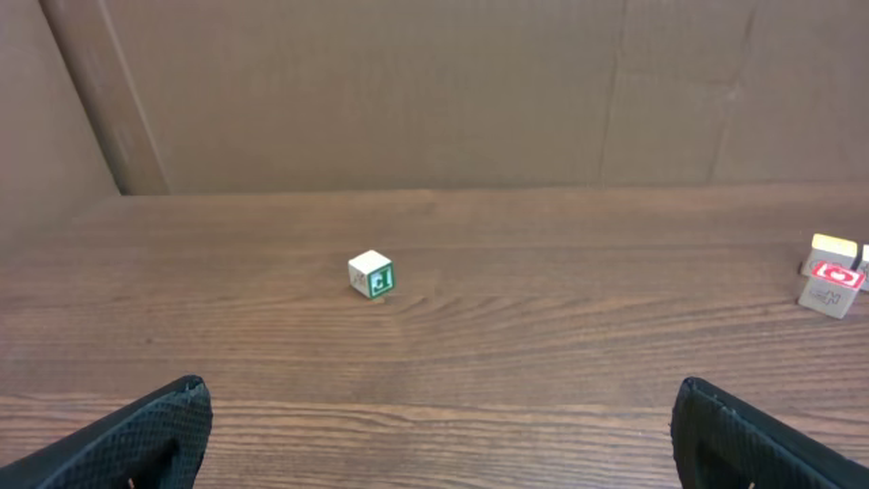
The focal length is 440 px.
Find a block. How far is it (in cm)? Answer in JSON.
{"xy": [372, 276], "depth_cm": 39.2}
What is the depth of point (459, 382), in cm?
31.3
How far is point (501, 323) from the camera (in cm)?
36.6
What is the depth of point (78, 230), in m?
0.569
